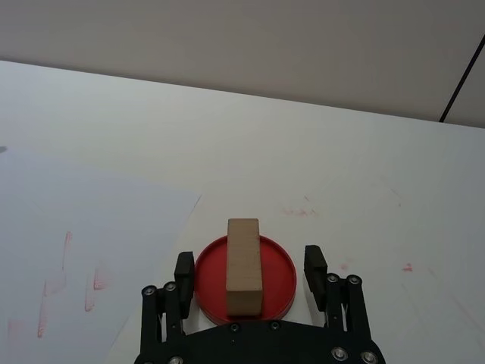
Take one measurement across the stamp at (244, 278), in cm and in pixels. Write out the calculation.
Actual size ~ 5.3 cm
Edges: (244, 218), (244, 315)
Size in pixels = 315 - 218 = 97 px
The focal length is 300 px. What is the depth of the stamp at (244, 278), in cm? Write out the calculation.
Distance from the camera = focal length * actual size / size in pixels = 300 * 5.3 / 97 = 16.4 cm
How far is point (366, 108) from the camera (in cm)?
35.8
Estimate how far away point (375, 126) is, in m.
0.331
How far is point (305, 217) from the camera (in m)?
0.233
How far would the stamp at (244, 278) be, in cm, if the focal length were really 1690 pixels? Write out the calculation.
Distance from the camera = focal length * actual size / size in pixels = 1690 * 5.3 / 97 = 92.3 cm
